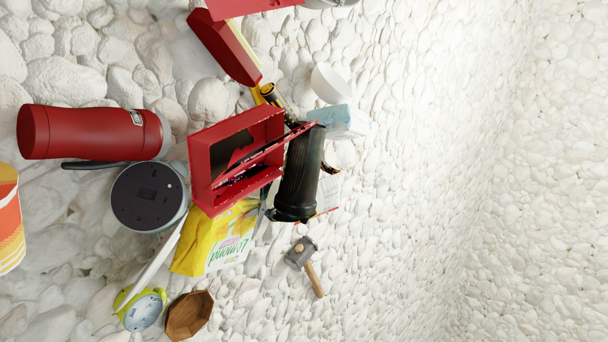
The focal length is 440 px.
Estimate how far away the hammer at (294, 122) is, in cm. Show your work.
Opposite edges: (264, 85), (336, 173)
Actual size across the view ≈ 26.3 cm
Size in the image = √((336 - 264)² + (173 - 85)²) = 114 px
Distance from the camera = focal length × actual size / size in the image = 440 × 26.3 / 114 = 101.5 cm
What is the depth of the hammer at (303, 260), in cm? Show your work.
Opposite edges: (287, 254), (324, 294)
Actual size across the view ≈ 16.8 cm
Size in the image = √((324 - 287)² + (294 - 254)²) = 54 px
Distance from the camera = focal length × actual size / size in the image = 440 × 16.8 / 54 = 136.9 cm
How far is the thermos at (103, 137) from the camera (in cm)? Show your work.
Opposite edges: (16, 131), (171, 137)
Actual size across the view ≈ 23.5 cm
Size in the image = √((171 - 16)² + (137 - 131)²) = 155 px
Distance from the camera = focal length × actual size / size in the image = 440 × 23.5 / 155 = 66.7 cm
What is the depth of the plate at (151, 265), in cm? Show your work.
Opposite edges: (188, 211), (114, 312)
Actual size across the view ≈ 22.3 cm
Size in the image = √((188 - 114)² + (312 - 211)²) = 125 px
Distance from the camera = focal length × actual size / size in the image = 440 × 22.3 / 125 = 78.5 cm
